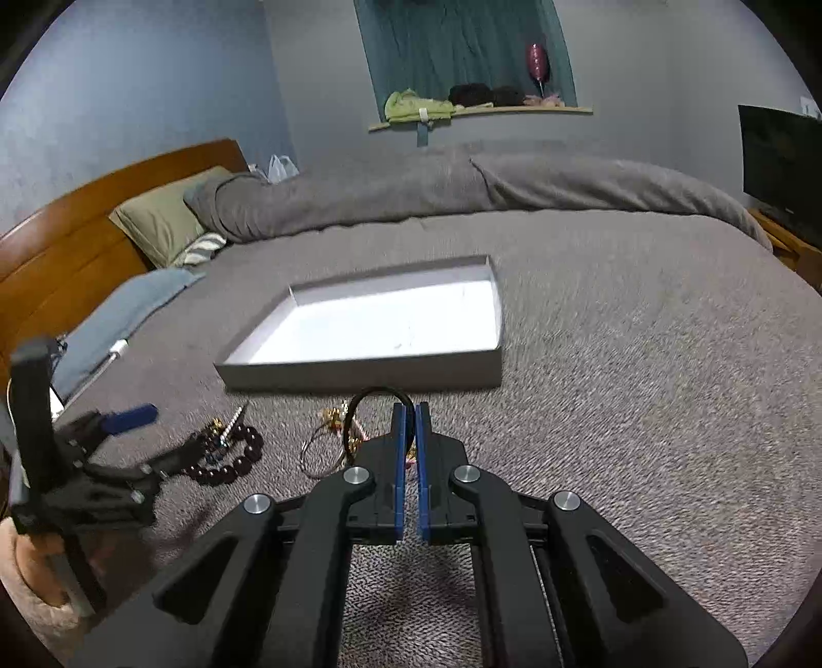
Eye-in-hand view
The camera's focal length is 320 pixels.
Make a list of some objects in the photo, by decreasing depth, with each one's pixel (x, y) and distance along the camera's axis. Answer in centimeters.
1. white plastic bag: [280, 168], 183.4 cm
2. green cloth: [405, 106], 178.6 cm
3. gray rolled blanket: [244, 207], 96.7 cm
4. green pillow: [159, 220], 87.6 cm
5. white and gray box: [437, 325], 32.5 cm
6. gold jewelry: [332, 419], 24.0 cm

